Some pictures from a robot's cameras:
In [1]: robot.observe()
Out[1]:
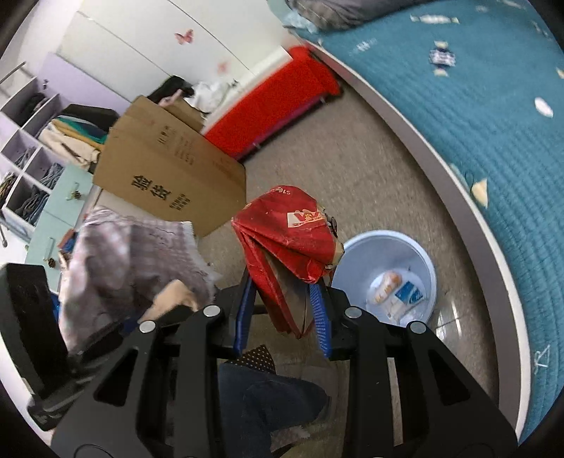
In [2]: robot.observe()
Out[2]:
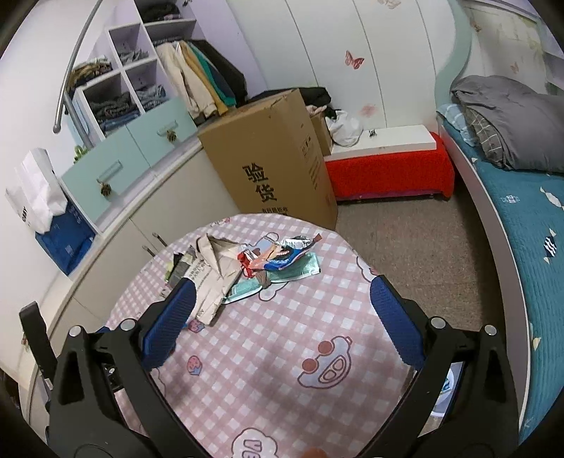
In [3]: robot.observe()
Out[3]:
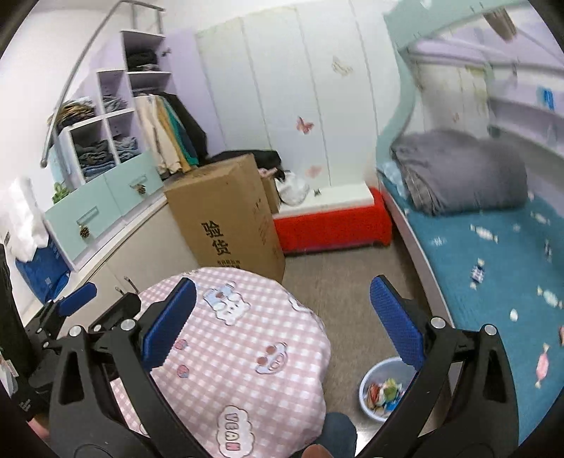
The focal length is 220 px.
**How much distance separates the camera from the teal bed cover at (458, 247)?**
71.1 cm

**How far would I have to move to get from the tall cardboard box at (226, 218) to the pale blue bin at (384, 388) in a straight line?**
109.3 cm

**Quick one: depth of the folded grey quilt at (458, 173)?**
81.5 cm

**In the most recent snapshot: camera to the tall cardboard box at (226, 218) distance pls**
107.6 cm

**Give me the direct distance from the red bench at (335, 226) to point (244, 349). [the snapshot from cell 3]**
116.4 cm

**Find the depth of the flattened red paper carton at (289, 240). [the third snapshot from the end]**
9.7 cm

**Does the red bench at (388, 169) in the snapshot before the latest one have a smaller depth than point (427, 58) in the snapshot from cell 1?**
no

